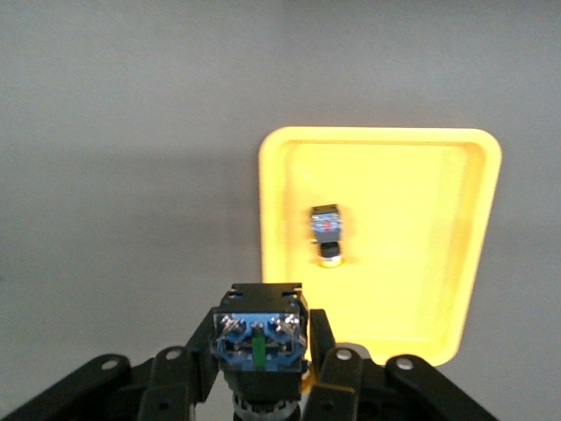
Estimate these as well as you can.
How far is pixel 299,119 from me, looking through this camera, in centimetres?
About 39.9 centimetres from the camera.

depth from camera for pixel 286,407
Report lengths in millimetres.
About 128 millimetres from the camera.

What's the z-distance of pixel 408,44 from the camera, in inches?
The depth is 14.3 inches.

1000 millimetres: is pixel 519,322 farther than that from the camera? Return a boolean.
False

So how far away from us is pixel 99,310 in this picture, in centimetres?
The camera is 52.6 centimetres from pixel 99,310.

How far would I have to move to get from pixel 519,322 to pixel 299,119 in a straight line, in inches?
Just about 16.4 inches.

